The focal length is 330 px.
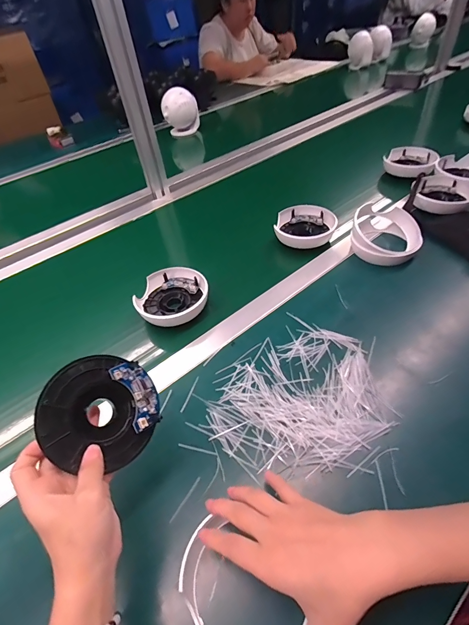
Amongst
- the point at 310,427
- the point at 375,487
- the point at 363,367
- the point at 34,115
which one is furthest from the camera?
the point at 34,115

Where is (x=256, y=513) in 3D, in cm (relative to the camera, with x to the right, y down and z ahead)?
(1.9, 17.2, 28.1)

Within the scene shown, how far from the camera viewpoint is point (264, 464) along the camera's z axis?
1.183 ft

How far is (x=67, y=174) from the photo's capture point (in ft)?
7.37

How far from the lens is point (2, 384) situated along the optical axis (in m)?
0.93

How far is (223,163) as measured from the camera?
1.22m

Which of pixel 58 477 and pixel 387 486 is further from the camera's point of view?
pixel 387 486

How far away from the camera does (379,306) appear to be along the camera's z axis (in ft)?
1.67

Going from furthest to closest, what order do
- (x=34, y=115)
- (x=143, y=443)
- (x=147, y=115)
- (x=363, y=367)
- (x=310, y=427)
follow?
1. (x=34, y=115)
2. (x=147, y=115)
3. (x=363, y=367)
4. (x=310, y=427)
5. (x=143, y=443)

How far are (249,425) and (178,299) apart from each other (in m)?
0.25

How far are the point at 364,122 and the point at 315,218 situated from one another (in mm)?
1116

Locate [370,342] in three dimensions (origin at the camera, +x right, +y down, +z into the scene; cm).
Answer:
(18.9, 4.2, 45.7)

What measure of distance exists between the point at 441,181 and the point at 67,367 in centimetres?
78.6

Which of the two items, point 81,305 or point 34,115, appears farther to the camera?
point 34,115

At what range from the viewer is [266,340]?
18.87 inches

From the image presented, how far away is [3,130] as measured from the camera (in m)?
2.15

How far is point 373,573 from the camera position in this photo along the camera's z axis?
8.72 inches

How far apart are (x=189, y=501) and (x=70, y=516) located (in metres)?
0.14

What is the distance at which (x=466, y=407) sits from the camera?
387 millimetres

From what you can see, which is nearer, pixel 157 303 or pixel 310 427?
pixel 310 427

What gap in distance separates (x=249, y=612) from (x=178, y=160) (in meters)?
1.30

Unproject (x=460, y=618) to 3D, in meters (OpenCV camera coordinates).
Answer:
(0.277, 0.377, 0.404)

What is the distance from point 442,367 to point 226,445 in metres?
0.29
